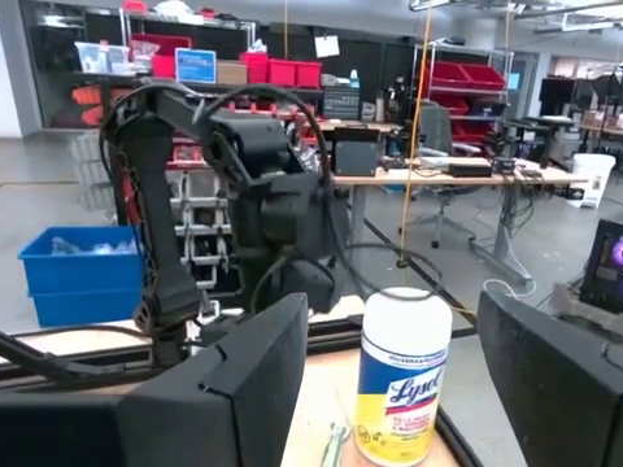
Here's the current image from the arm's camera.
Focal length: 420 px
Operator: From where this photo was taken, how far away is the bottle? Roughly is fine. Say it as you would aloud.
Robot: Nineteen inches.
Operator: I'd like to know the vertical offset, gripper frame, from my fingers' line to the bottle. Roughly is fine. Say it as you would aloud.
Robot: Ten inches down.
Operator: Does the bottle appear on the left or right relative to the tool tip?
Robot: Right.
